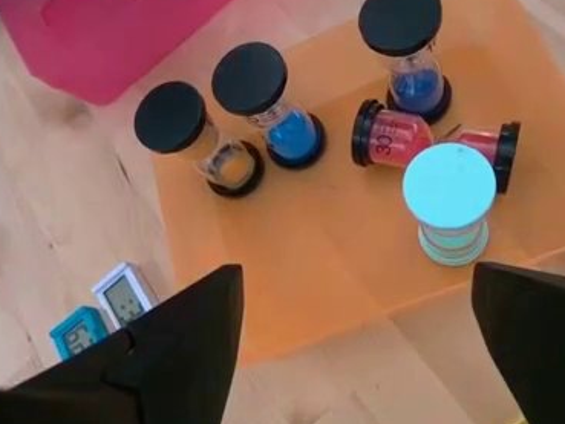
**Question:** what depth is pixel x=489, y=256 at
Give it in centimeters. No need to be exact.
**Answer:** That's 31 centimeters.

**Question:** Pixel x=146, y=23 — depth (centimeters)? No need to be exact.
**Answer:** Somewhere near 41 centimeters.

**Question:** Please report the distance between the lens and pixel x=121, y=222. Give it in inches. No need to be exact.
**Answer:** I'd estimate 16 inches.

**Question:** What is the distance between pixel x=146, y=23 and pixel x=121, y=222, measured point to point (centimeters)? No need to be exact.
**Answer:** They're about 16 centimeters apart.

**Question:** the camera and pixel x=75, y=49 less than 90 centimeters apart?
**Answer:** yes

